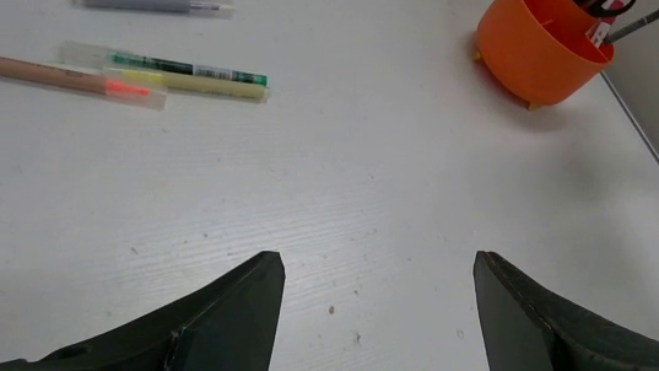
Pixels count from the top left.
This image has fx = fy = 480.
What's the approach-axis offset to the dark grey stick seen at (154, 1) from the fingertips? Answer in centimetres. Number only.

28.4

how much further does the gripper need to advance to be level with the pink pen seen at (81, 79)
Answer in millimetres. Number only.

185

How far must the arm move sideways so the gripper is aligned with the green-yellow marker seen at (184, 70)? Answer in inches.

left 6.1

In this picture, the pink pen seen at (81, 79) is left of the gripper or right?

left

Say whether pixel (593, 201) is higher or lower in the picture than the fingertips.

Higher.

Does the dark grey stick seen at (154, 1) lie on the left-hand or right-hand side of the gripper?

left

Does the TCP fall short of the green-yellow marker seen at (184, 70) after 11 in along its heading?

Nope.

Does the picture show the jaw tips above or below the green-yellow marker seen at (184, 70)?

Below.

